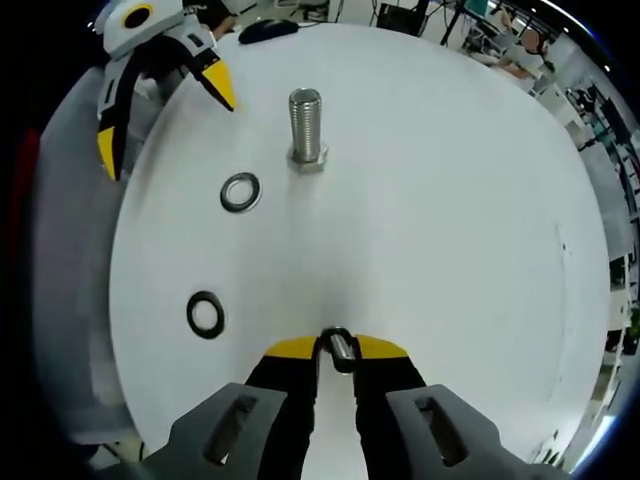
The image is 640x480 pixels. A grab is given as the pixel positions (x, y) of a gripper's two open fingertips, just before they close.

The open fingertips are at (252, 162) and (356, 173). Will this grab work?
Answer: No

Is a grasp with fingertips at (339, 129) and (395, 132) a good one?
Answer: No

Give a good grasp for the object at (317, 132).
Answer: [[274, 135], [336, 131]]

